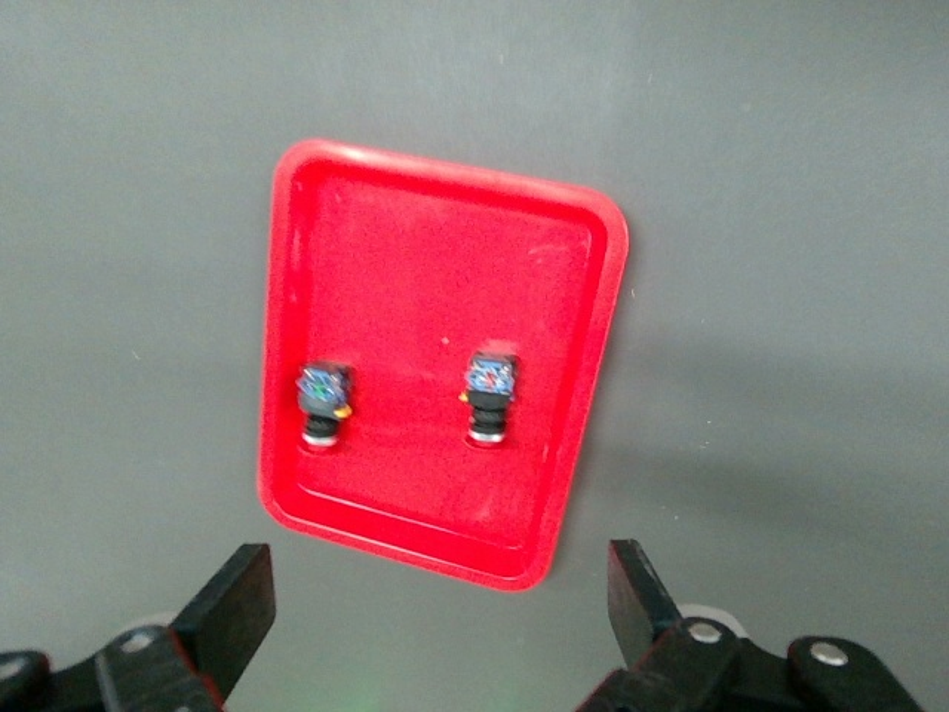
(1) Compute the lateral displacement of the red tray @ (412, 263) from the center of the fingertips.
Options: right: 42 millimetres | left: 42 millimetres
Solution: left: 42 millimetres
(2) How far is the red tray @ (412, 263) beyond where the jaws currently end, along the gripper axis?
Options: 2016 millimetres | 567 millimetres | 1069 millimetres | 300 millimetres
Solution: 300 millimetres
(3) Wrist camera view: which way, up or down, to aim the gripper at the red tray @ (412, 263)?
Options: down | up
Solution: up
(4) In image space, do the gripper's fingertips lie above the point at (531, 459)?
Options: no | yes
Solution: no
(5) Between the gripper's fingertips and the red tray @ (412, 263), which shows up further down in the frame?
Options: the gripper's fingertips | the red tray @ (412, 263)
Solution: the gripper's fingertips
